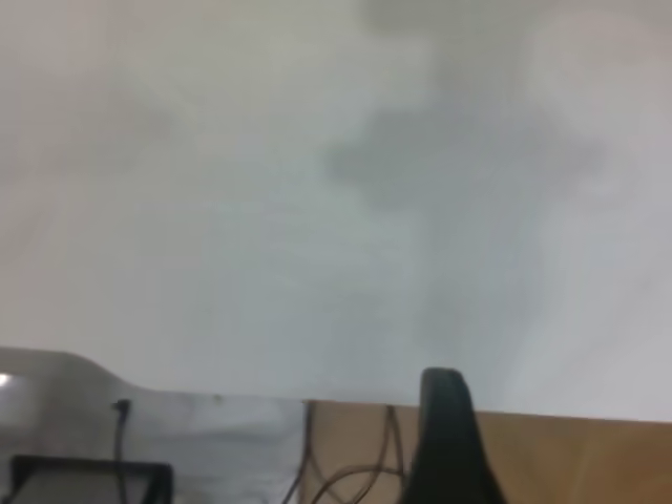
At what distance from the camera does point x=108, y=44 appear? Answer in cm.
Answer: Approx. 36.0 centimetres
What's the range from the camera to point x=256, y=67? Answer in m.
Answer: Approx. 0.365 metres
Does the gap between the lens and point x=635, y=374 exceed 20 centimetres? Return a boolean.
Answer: True
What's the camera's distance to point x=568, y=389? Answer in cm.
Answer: Approx. 43.1 centimetres
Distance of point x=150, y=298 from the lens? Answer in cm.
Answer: Approx. 40.7 centimetres
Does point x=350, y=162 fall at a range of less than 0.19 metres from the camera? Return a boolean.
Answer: False
